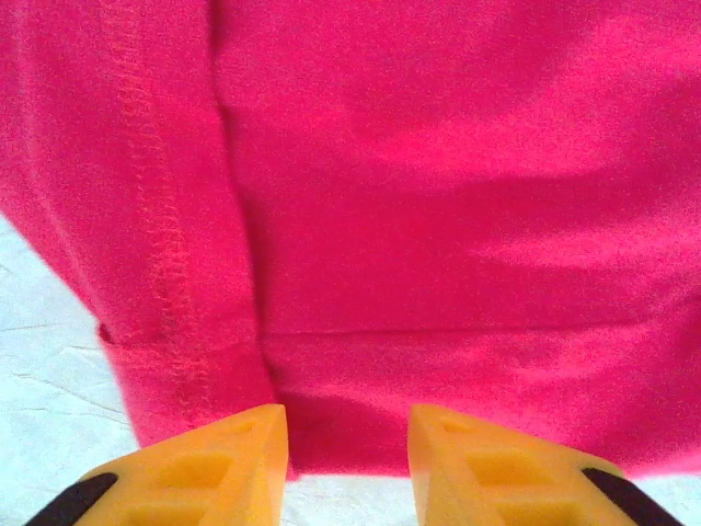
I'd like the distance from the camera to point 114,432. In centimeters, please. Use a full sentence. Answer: In this image, the depth of point 114,432 is roughly 15.4 cm.
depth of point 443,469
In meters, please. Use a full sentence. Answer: Point 443,469 sits 0.064 m from the camera.
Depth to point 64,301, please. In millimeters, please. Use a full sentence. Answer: The distance between the lens and point 64,301 is 136 mm.
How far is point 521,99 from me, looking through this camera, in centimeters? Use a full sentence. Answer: Point 521,99 is at a depth of 9.1 cm.
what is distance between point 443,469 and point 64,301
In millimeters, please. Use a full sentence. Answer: The estimated distance from point 64,301 to point 443,469 is 128 mm.
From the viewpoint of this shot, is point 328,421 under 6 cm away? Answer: no
